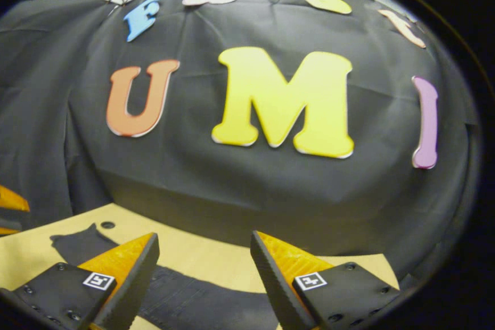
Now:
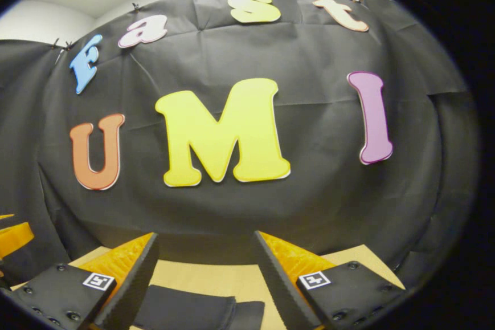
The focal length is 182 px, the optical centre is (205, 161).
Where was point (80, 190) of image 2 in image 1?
[107, 134]
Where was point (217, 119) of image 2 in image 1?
[287, 80]
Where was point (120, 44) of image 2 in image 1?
[184, 2]
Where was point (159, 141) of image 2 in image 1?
[216, 92]
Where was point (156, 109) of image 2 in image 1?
[220, 59]
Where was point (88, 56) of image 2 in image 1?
[146, 10]
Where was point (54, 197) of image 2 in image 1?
[75, 141]
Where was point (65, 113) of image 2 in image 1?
[111, 58]
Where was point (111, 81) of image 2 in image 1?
[170, 31]
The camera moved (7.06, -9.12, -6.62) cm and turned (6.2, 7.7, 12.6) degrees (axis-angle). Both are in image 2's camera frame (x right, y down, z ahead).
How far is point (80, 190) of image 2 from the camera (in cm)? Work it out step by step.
In image 1: (107, 134)
Lens distortion: too large to triangulate
Depth by eye ~ 64.5 cm
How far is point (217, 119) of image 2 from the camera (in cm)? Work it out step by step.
In image 1: (287, 80)
Lens distortion: too large to triangulate
Depth by eye ~ 51.9 cm
